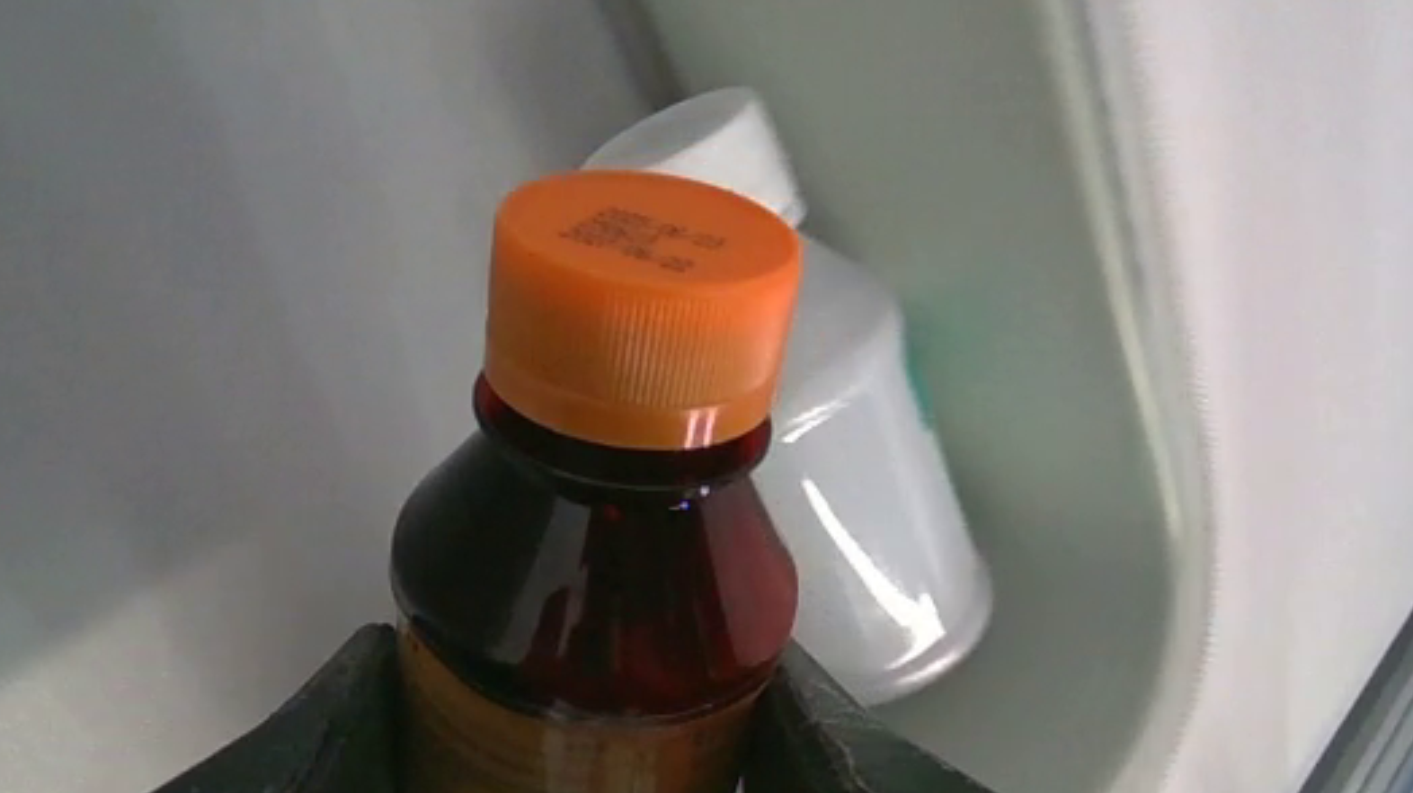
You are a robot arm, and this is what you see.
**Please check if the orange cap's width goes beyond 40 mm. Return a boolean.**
false

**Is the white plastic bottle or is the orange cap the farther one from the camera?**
Probably the white plastic bottle.

